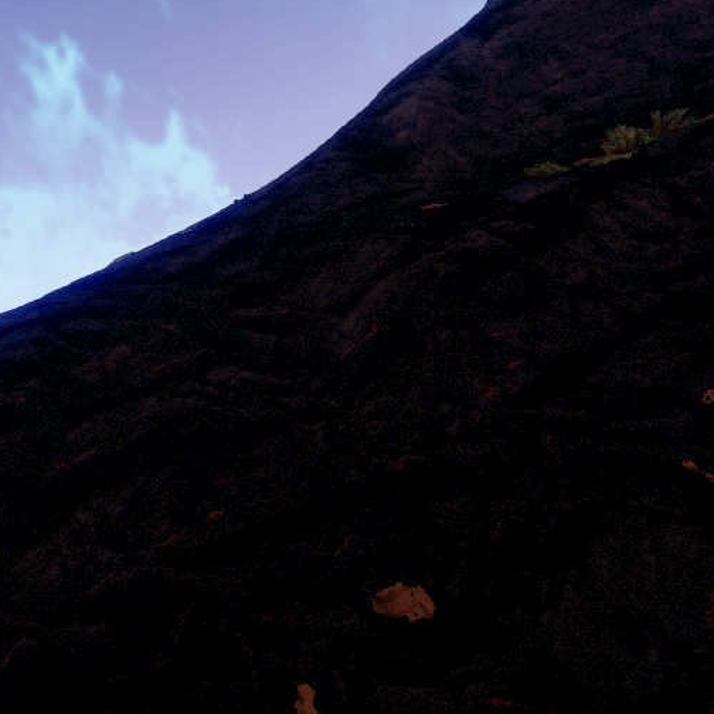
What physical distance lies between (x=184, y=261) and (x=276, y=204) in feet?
6.74

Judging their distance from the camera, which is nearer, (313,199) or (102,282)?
(102,282)

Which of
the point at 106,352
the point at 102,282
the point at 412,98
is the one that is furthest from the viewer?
the point at 412,98

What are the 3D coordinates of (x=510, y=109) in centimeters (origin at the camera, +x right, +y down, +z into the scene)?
(322, -525, 933)

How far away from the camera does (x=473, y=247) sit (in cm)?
527

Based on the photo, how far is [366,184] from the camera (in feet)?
26.1

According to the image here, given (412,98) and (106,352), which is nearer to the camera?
(106,352)

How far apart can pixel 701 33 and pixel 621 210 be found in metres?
6.64

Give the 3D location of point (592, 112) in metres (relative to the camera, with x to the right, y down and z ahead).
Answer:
(4.57, -4.80, 8.69)

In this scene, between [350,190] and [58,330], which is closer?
[58,330]

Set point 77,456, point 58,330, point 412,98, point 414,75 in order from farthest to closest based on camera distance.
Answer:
point 414,75 → point 412,98 → point 58,330 → point 77,456

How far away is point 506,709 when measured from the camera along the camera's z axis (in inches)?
97.4

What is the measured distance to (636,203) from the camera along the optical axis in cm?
548

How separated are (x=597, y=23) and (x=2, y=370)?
12707 mm

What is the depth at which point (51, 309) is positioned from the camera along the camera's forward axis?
20.5 feet

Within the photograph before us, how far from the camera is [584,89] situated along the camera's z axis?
29.7 feet

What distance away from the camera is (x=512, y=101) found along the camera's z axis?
9444 millimetres

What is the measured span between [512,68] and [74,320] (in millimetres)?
10049

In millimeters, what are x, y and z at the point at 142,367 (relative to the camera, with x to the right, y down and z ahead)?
(-2446, 95, 5082)

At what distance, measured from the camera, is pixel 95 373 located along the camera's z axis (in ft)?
16.6

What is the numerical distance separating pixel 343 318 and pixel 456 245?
5.25 feet

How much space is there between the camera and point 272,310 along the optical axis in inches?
223

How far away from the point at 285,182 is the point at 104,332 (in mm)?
4772
